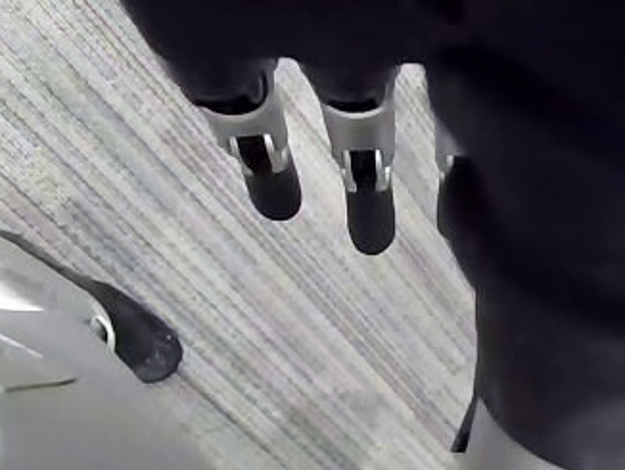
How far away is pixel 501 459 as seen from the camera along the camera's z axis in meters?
0.091

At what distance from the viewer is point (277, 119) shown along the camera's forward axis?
0.183 meters

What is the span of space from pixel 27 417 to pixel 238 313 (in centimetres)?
46.7

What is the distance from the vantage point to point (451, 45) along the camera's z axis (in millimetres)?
67

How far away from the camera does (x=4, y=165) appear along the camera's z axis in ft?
1.892

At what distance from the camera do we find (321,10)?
8.2 cm

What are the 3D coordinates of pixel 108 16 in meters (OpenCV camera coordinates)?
(-0.167, -0.183, 0.592)

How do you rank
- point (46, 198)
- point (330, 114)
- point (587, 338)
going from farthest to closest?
point (46, 198) > point (330, 114) > point (587, 338)

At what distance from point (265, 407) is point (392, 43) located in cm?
58.8

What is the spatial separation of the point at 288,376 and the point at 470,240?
22.79 inches

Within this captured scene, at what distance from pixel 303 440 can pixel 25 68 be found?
16.73 inches

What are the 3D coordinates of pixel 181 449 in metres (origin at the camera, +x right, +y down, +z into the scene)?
(-0.039, 0.065, 0.182)

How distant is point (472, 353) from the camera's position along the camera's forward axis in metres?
0.687

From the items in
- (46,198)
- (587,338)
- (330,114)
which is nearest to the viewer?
(587,338)

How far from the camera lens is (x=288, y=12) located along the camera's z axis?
0.277 feet

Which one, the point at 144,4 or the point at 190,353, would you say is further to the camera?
the point at 190,353

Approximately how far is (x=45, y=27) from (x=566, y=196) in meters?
0.598

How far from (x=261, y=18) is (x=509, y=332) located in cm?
5.4

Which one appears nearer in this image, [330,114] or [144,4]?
[144,4]

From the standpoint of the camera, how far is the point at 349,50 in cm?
8.8

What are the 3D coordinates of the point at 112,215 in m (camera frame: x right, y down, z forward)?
(-0.174, -0.013, 0.591)

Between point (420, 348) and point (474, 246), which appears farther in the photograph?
point (420, 348)

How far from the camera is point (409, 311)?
66.6 centimetres
